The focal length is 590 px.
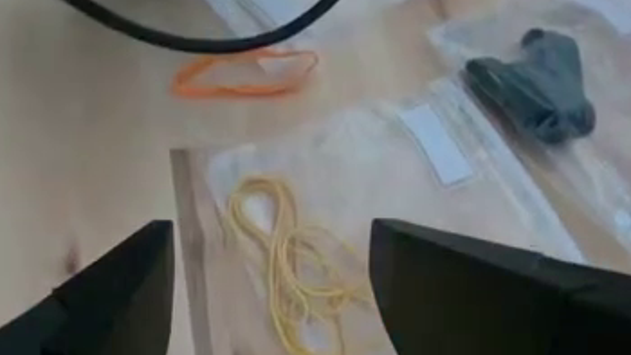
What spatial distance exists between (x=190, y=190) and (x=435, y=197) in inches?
4.86

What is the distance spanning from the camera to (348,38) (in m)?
0.345

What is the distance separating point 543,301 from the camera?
71 millimetres

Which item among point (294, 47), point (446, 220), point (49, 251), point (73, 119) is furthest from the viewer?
point (294, 47)

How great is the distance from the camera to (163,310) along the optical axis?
0.090 m

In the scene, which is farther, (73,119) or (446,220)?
(446,220)

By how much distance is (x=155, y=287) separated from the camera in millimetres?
83

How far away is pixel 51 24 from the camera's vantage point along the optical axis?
303 millimetres

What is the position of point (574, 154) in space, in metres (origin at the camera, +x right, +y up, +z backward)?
(0.136, 0.013, -0.339)

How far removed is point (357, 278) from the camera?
0.923 feet

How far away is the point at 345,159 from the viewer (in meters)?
0.308

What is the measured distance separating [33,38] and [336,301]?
0.690 feet

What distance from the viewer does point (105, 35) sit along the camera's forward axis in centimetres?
30.8

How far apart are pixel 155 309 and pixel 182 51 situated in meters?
0.249

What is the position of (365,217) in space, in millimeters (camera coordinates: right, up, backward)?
(23, -19, -296)

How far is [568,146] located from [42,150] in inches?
10.92

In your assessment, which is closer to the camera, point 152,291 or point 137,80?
point 152,291
